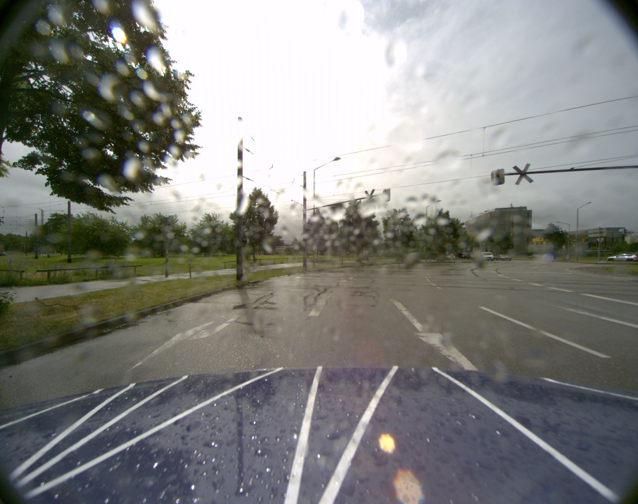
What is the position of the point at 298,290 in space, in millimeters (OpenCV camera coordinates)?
(-949, 1584, 10029)

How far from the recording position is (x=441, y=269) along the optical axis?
20.5 meters

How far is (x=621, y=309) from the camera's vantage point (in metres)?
6.22

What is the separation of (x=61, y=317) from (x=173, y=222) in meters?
50.7

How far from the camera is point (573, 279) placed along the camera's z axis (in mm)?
12724

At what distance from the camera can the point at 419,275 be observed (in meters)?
16.0

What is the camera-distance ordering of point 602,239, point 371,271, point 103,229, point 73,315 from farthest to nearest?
point 103,229
point 602,239
point 371,271
point 73,315

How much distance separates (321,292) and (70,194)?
26.2 ft

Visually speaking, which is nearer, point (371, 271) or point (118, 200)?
point (118, 200)

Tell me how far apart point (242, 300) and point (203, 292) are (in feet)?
6.71

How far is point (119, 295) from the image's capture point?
8443 mm

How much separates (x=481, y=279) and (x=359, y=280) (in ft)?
22.8

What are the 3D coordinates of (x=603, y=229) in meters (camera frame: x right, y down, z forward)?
(38.50, -3.41, 30.47)

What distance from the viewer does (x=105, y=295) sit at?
868 centimetres

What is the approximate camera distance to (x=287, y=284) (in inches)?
476

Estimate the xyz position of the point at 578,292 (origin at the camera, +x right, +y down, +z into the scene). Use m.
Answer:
(10.08, 1.48, 8.74)

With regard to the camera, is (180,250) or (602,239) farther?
(180,250)

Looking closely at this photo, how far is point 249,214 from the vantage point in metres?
26.4

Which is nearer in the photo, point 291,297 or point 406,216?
point 291,297

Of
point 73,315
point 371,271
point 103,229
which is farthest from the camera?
point 103,229

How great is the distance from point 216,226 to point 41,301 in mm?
44278

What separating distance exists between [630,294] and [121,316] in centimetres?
1641

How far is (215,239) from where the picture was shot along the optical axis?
48.9 m
